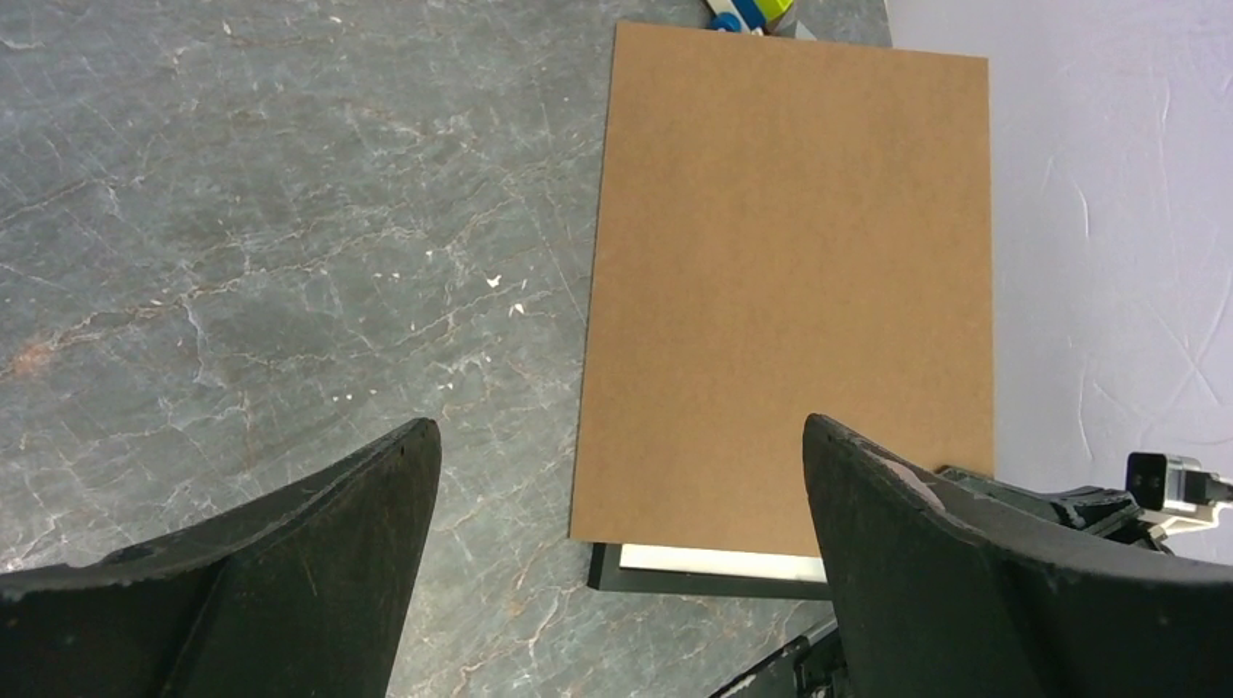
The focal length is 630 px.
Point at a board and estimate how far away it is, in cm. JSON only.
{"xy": [793, 277], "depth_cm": 47.9}
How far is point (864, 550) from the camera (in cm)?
10.9
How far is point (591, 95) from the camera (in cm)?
48.2
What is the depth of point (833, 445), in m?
0.125
